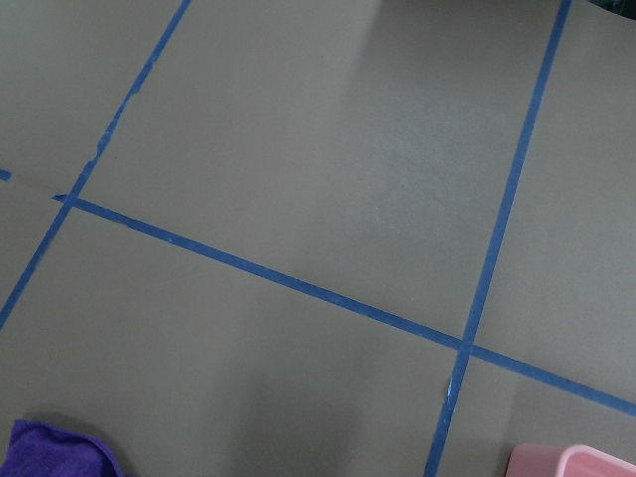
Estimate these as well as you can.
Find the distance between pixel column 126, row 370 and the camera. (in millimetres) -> 408 mm
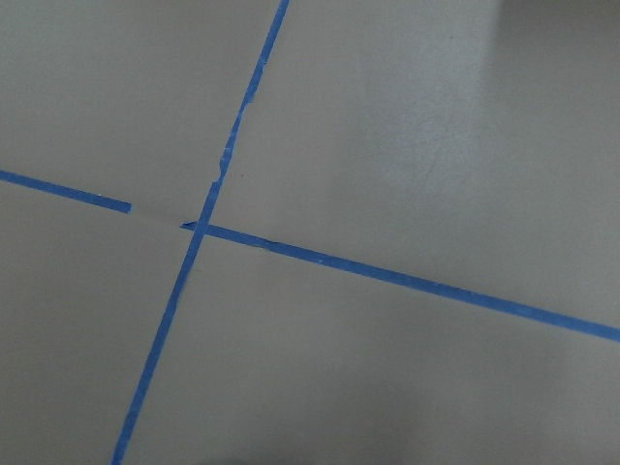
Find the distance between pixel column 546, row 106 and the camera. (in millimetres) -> 401 mm
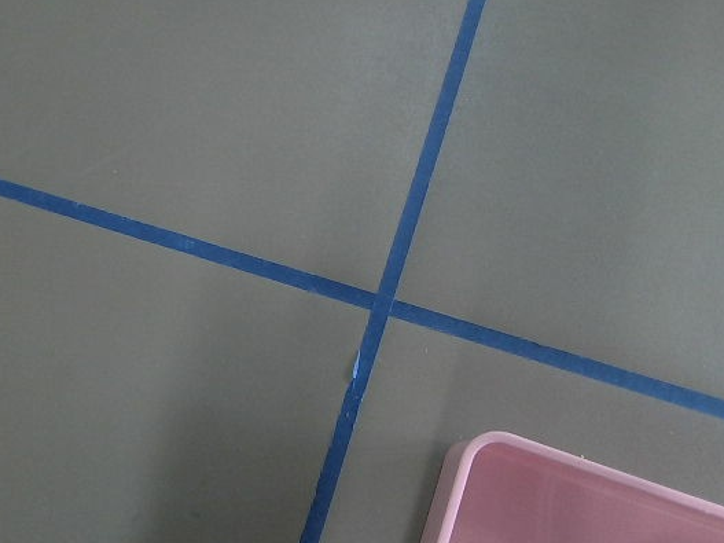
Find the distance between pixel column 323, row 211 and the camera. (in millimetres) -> 376 mm
